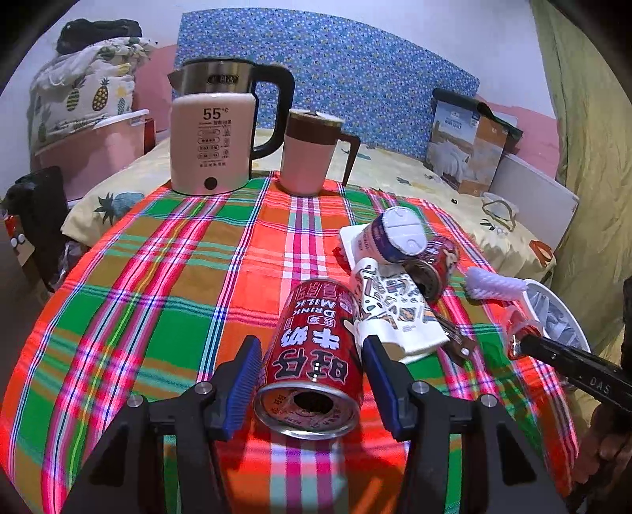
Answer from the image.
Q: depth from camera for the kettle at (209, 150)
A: 27.9 cm from the camera.
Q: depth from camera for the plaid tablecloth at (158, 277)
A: 18.1 cm from the camera.
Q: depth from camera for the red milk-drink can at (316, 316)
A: 11.7 cm from the camera.
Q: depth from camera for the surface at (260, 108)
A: 106.5 cm from the camera.
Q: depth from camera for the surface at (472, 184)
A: 105.2 cm from the camera.
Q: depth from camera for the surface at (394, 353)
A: 14.4 cm from the camera.
